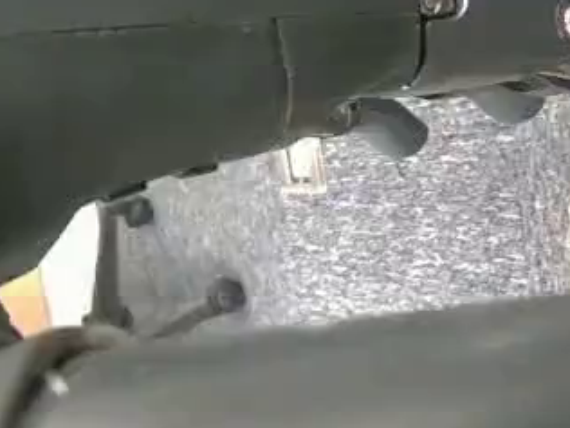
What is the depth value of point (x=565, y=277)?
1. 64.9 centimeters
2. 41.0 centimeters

1. 64.9 centimeters

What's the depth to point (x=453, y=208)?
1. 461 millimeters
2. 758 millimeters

2. 758 millimeters

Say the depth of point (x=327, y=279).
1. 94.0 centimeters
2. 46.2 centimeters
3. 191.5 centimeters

1. 94.0 centimeters

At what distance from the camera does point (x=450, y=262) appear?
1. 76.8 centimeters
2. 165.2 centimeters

1. 76.8 centimeters

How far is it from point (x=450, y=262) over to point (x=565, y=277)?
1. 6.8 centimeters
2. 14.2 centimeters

2. 14.2 centimeters

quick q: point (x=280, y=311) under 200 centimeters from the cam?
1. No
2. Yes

2. Yes

